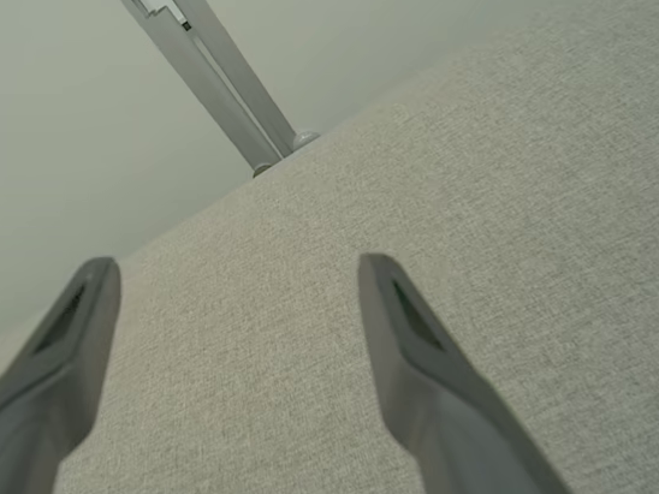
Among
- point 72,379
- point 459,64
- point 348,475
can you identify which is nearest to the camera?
point 72,379

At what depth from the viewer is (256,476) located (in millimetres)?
249

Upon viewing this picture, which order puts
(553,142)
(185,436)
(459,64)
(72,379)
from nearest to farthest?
(72,379) → (185,436) → (553,142) → (459,64)

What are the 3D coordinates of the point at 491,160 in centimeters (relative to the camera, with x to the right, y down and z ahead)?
(8.1, -4.5, 32.3)

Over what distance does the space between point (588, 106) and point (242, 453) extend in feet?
0.779

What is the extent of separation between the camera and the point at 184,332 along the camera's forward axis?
0.345 meters

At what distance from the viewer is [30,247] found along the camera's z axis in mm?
788

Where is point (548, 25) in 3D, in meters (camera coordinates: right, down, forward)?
(0.139, -0.143, 0.406)

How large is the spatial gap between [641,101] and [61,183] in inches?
26.24

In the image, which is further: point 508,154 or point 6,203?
point 6,203

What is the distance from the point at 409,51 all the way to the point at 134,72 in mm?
333

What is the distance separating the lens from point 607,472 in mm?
197

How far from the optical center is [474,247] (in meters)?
0.285

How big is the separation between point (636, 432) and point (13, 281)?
2.728 ft

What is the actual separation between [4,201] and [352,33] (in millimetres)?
507

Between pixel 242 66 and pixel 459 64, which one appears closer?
pixel 459 64

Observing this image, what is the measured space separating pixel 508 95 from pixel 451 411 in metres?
0.313

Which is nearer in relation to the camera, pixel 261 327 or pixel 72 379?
pixel 72 379

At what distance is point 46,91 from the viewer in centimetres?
67.2

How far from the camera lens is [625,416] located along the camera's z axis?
0.206 meters

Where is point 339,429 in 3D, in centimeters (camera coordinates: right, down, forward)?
(0.3, 7.4, 24.7)

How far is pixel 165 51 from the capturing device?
2.215 ft

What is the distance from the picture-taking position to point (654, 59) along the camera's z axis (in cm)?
32.1
